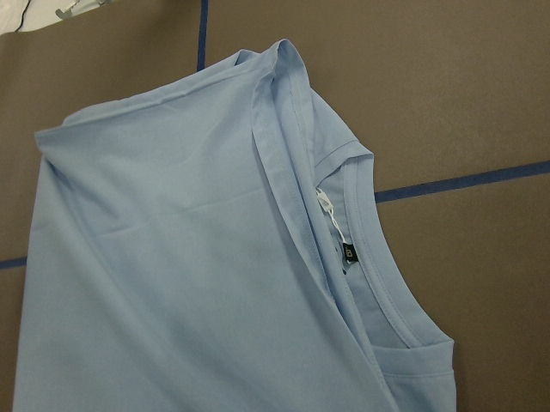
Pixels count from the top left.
| deeper of point (370, 394) and point (318, 182) | point (318, 182) |
| distance camera to point (519, 17) | 15 inches |
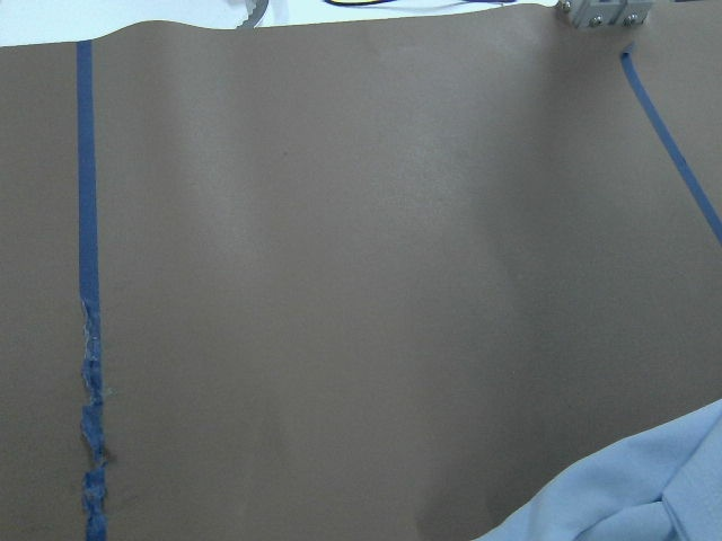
| deeper of point (64, 138) and point (505, 504) | point (64, 138) |
| distance camera to point (562, 347) | 12 inches |
